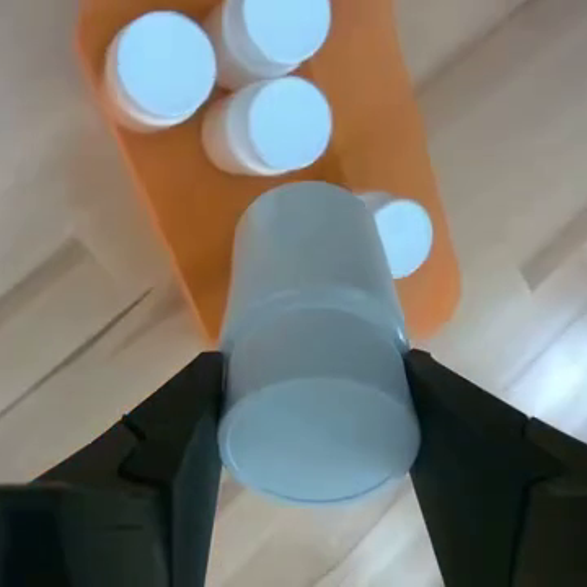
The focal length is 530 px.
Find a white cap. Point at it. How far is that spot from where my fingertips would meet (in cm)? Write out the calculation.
Where the fingertips would meet: at (320, 380), depth ≈ 10.9 cm
White cap: at (160, 72), depth ≈ 18.6 cm
Forward = object depth - fingertip depth = 18.6 - 10.9 = 7.7 cm
Right of the fingertips ≈ -4.8 cm
Down from the fingertips ≈ -9.5 cm
Total distance = √(forward² + right² + down²) = √(7.7² + (-4.8)² + (-9.5)²) = 13.1 cm
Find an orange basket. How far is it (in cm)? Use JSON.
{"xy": [377, 157], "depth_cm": 30.3}
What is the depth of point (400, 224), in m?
0.23
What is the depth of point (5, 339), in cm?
25.5
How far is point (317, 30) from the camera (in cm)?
20.1
